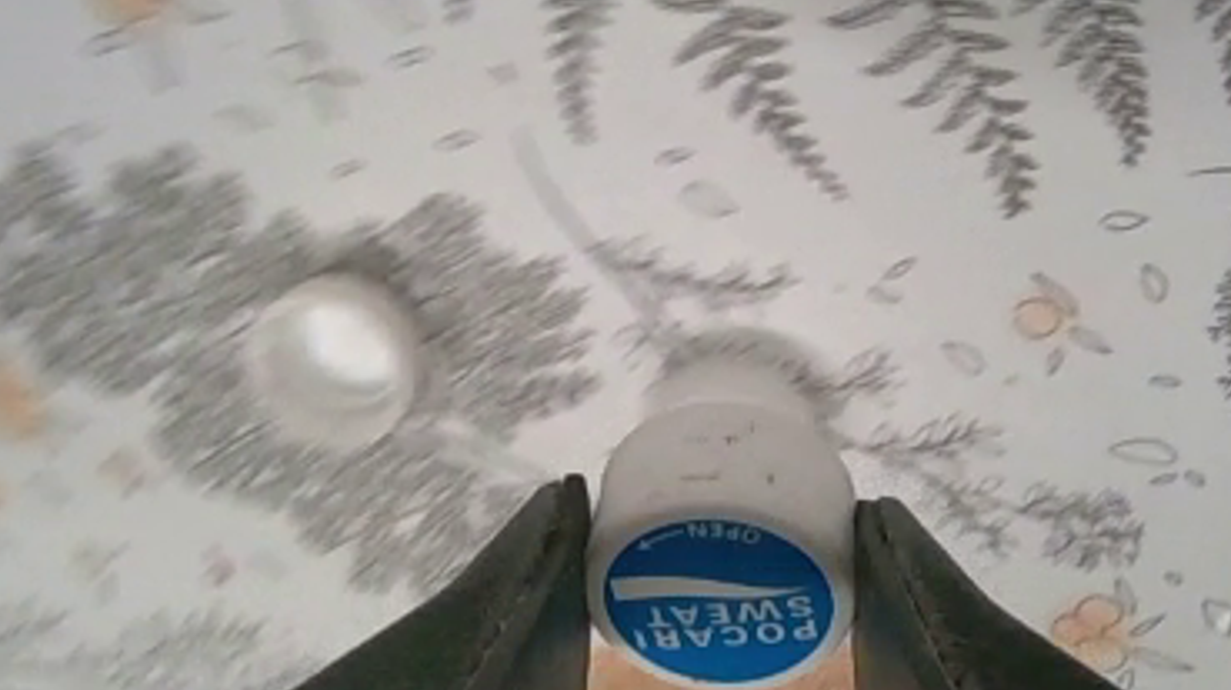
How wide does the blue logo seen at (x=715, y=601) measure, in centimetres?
2.3

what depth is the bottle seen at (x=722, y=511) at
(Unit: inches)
5.1

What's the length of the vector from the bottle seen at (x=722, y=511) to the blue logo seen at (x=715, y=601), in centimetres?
1.1

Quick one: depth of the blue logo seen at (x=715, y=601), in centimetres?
13.5

